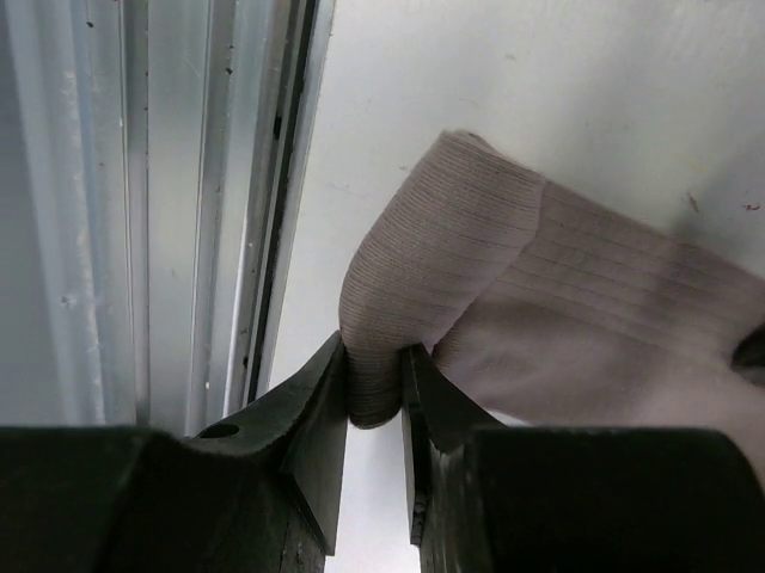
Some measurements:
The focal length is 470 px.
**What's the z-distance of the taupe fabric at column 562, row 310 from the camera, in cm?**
14.4

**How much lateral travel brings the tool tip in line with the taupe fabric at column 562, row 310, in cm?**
right: 5.8

